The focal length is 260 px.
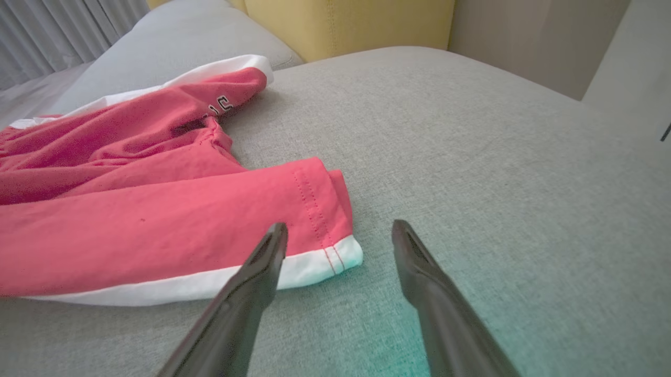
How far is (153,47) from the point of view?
0.623 metres

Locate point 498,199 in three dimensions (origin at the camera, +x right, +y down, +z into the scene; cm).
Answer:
(9.7, -0.6, 15.3)

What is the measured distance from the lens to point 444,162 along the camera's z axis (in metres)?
0.178

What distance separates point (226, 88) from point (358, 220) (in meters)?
0.167

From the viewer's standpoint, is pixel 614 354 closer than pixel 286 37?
Yes

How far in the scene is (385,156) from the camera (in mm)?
187

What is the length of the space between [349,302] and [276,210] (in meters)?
0.058

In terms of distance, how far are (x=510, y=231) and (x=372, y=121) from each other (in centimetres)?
13.6

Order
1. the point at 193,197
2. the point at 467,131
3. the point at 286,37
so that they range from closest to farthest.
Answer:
the point at 193,197
the point at 467,131
the point at 286,37

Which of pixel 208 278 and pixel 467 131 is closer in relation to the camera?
pixel 208 278

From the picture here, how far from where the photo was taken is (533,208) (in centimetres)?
14.7

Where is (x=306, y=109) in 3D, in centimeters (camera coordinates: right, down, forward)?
(-2.8, -9.6, 24.7)

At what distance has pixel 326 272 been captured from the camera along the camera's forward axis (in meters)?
0.123

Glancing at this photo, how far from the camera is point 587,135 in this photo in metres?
0.189

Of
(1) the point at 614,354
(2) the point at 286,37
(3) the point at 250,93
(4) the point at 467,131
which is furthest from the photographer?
(2) the point at 286,37

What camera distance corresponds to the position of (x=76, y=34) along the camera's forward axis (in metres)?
2.428

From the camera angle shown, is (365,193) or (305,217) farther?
(365,193)

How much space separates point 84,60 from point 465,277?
13.065 feet

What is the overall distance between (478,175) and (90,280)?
221 millimetres

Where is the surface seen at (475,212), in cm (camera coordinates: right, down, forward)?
(8.0, 0.2, 14.8)

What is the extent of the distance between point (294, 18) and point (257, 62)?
0.443 meters

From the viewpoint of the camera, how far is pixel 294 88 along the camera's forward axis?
289 millimetres

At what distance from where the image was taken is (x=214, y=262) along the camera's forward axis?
12.4cm
